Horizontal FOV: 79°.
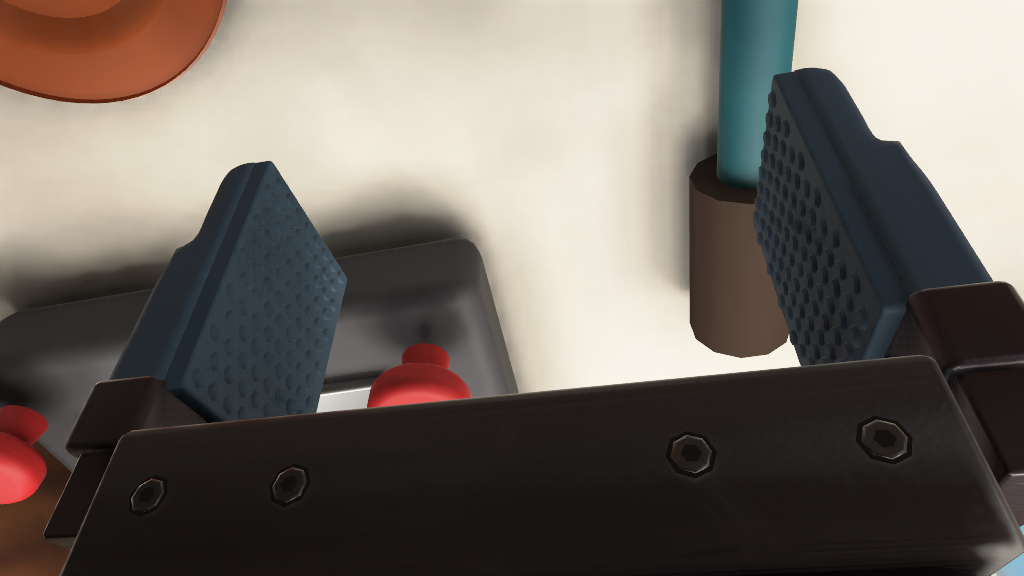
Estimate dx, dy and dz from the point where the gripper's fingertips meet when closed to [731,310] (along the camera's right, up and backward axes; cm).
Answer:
(6.8, -2.7, -6.7)

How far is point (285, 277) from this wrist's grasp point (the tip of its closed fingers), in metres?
0.051

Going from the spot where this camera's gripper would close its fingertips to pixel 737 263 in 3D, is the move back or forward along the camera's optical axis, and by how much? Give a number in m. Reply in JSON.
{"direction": "forward", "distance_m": 0.055}

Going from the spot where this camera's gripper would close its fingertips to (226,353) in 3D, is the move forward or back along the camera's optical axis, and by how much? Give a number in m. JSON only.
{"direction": "back", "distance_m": 0.028}

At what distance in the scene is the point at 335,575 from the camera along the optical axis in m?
0.061

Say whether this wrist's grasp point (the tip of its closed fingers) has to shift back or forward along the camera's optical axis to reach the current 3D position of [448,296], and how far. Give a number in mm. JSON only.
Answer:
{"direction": "forward", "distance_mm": 60}

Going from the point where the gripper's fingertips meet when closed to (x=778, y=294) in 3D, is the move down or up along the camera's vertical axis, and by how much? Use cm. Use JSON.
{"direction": "down", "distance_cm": 2.1}

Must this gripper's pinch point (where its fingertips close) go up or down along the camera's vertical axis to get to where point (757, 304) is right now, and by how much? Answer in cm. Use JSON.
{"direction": "down", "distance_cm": 2.5}

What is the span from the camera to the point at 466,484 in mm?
64

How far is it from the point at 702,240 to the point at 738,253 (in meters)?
0.012

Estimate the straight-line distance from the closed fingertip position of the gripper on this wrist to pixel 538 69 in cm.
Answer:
6.6

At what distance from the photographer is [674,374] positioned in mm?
264

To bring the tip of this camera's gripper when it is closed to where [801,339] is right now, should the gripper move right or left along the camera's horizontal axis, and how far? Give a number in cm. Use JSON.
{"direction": "right", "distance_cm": 4.8}

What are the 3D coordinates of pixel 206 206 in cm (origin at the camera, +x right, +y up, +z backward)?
(-10.2, 2.7, -20.6)

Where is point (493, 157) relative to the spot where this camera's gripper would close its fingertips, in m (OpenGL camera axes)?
(-0.008, 0.022, -0.067)

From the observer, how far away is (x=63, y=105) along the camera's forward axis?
183 millimetres

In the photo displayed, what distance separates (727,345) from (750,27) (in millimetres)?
101

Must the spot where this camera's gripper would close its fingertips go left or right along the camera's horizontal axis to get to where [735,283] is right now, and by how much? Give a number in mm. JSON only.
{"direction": "right", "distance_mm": 66}

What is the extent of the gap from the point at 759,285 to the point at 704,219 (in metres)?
0.027

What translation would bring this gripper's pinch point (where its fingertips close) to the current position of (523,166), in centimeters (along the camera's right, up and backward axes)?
(0.1, 1.9, -6.9)
